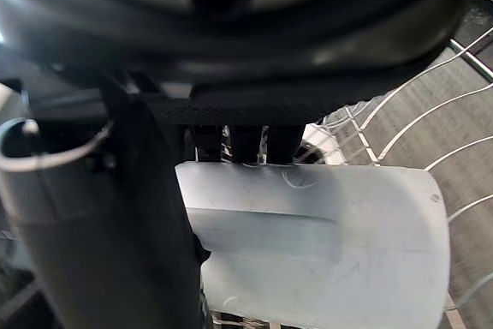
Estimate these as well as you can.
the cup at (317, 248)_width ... 8 cm
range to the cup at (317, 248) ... 10 cm
